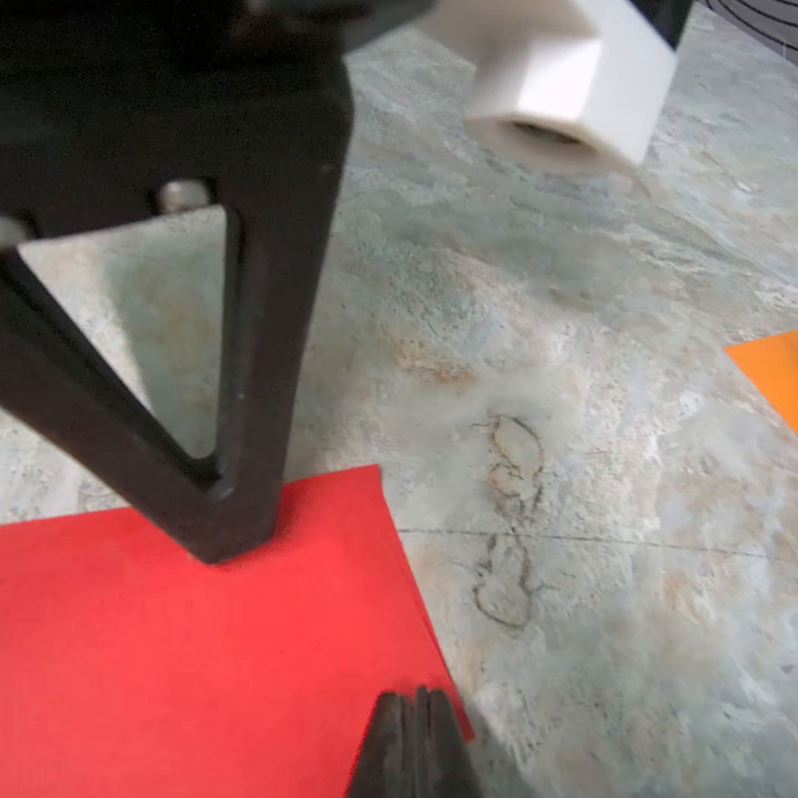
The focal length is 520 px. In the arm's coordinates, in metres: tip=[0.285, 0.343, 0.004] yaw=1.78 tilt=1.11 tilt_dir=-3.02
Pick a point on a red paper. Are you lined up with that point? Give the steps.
Red paper: at (35, 711)
Where the gripper would land if it went straight down: (406, 733)
Offset right in the picture ~ -0.065 m
Offset up in the picture ~ 0.002 m
Picture right, in the arm's axes = (cos(yaw), sin(yaw)) = (cos(1.78), sin(1.78)) = (-0.208, 0.978)
Picture up, in the arm's axes = (-sin(yaw), cos(yaw)) = (-0.978, -0.208)
Move = offset right * picture right + offset up * picture up = -0.065 * (-0.208, 0.978) + 0.002 * (-0.978, -0.208) = (0.012, -0.064) m
Goal = tip + move = (0.285, 0.343) + (0.012, -0.064) = (0.297, 0.279) m
Length of the move = sqrt(0.012**2 + (-0.064)**2) = 0.065 m
Lined up (within 0.02 m)? 0.065 >= 0.02, so no
